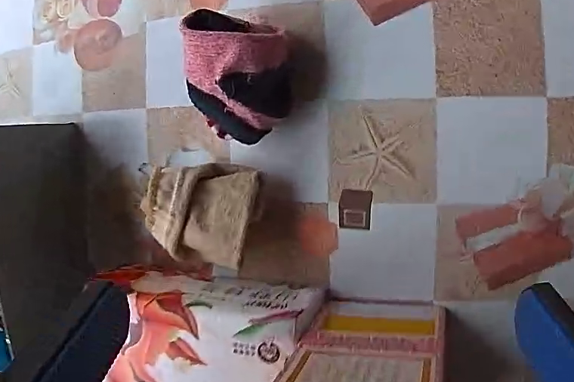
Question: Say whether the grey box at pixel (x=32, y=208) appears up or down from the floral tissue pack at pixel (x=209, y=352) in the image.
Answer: up

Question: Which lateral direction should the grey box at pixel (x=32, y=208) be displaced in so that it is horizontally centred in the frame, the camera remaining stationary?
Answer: right

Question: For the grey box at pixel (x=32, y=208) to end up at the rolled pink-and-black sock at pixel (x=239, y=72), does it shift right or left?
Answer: right

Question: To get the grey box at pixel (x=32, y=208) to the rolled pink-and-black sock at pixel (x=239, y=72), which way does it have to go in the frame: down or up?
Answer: up

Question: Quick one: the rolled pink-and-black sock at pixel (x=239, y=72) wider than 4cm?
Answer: yes

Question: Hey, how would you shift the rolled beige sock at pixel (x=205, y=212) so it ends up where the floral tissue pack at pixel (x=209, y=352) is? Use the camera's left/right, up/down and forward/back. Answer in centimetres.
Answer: 0.5cm right, 7.8cm down, 2.7cm back

